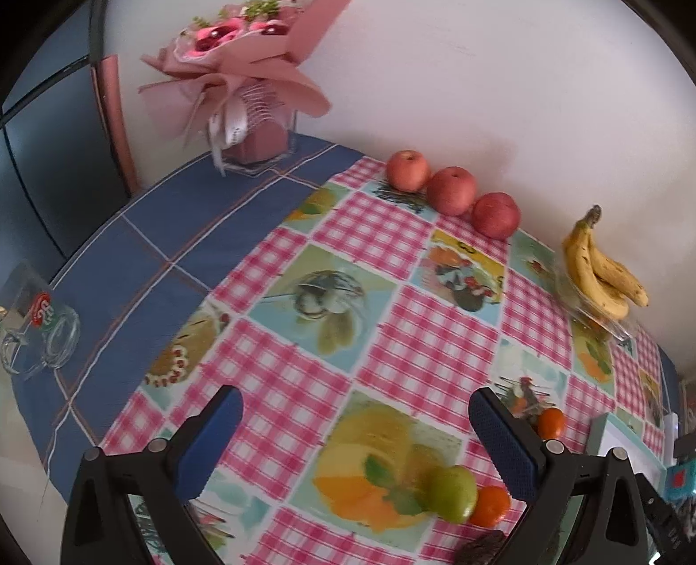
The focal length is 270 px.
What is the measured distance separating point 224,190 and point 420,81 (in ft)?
1.169

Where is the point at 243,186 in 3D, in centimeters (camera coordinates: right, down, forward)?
(-15.8, -14.8, 37.4)

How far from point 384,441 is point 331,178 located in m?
0.358

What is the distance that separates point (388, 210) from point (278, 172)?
19.0cm

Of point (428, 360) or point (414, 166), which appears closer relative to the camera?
point (428, 360)

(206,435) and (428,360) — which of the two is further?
(428,360)

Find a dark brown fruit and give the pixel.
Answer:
[480, 551]

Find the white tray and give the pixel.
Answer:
[639,456]

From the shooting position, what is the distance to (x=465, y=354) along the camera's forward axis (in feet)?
0.816

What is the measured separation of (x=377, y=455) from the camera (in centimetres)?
18.5

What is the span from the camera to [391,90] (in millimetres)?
376

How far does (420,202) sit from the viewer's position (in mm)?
399

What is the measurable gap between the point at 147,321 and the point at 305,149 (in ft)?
1.285

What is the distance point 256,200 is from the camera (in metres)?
0.354

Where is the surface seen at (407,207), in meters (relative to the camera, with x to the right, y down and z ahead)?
(0.085, -0.110, 0.378)

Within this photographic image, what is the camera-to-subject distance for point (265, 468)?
6.58 inches

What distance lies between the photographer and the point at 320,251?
1.004ft

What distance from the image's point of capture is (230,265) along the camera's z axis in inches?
11.09
